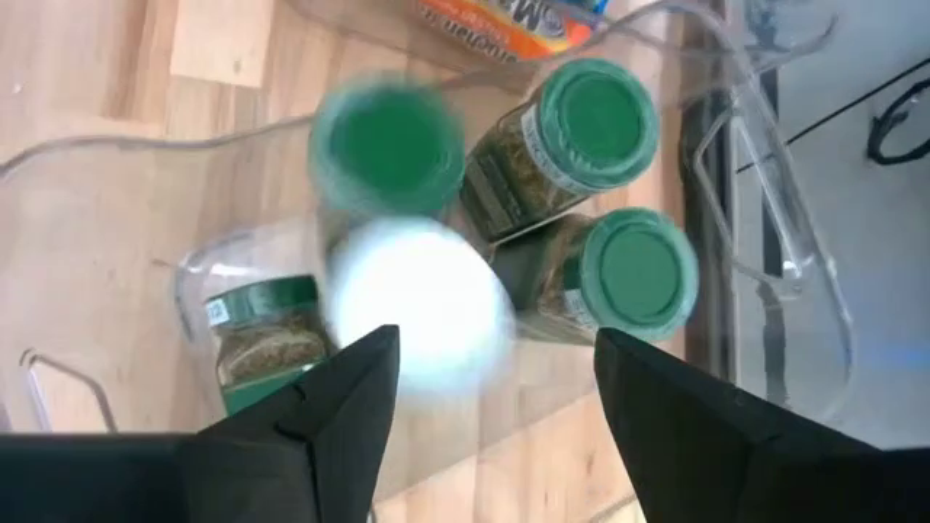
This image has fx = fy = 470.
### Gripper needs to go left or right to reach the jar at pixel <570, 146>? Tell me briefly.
To grasp the jar at pixel <570, 146>, the jaws have to slide right.

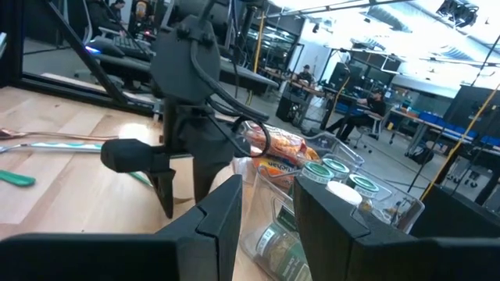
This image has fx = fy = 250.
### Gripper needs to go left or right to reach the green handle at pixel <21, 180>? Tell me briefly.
To grasp the green handle at pixel <21, 180>, the jaws have to slide left.

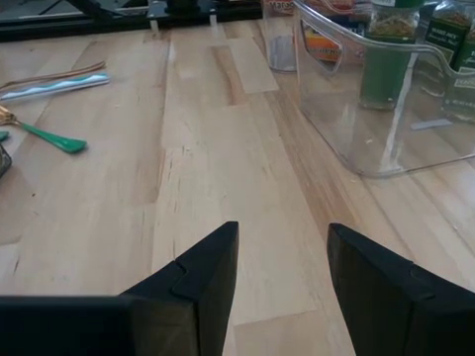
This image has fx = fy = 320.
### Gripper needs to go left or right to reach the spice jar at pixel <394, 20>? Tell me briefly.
To grasp the spice jar at pixel <394, 20>, the jaws have to slide right.

